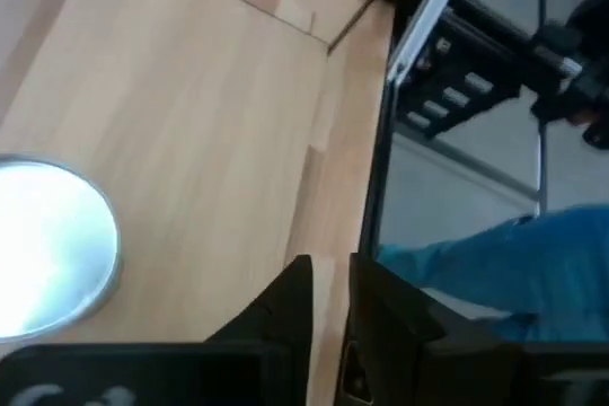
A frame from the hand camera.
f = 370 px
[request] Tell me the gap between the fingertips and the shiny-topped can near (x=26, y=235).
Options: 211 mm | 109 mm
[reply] 109 mm
